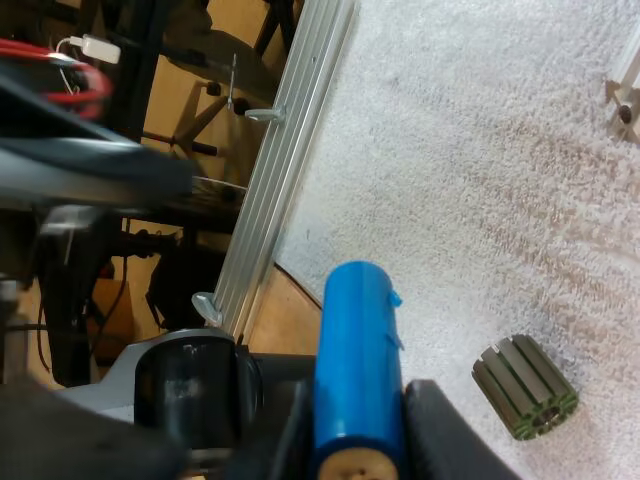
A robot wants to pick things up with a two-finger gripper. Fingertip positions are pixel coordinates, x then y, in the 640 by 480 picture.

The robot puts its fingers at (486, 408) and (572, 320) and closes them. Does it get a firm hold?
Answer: Yes

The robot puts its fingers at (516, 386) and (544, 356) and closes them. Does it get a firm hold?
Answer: No

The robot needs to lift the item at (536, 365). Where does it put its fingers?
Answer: [[485, 342], [604, 433]]

